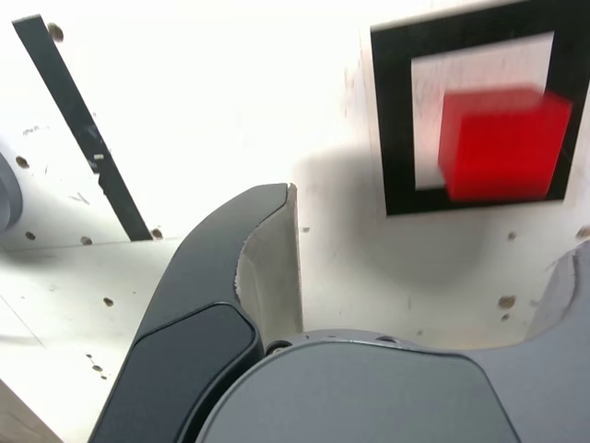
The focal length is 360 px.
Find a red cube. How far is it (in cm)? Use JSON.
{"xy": [501, 134], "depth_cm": 14.9}
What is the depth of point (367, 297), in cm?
26.3
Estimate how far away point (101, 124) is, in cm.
22.3
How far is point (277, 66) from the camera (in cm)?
18.7
